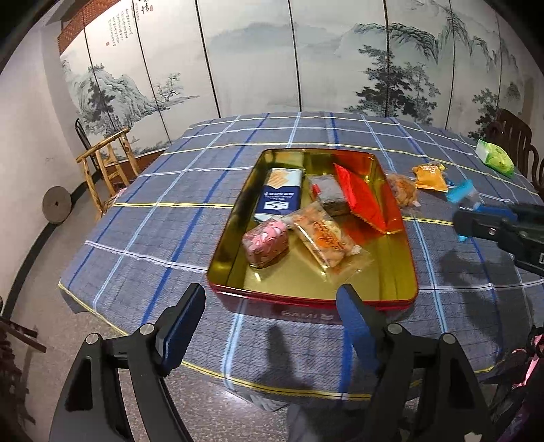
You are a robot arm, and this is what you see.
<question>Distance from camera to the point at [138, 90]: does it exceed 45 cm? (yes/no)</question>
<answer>yes</answer>
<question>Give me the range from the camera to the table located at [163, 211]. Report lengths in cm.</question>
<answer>I'd say 31.6 cm.</answer>
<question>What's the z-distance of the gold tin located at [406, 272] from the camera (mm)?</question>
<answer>The gold tin located at [406, 272] sits about 153 mm away.</answer>
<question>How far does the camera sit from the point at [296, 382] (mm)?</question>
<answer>Close to 139 mm.</answer>
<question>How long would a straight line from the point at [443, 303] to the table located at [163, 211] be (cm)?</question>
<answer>41.2 cm or so.</answer>
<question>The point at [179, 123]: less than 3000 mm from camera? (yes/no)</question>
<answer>yes</answer>
